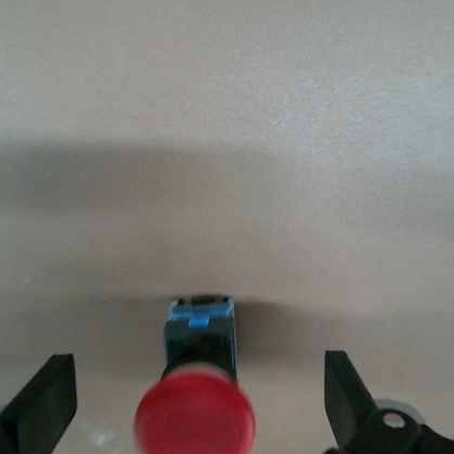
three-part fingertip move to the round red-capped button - left 1 millimetre, down 6 millimetres, back 26 millimetres
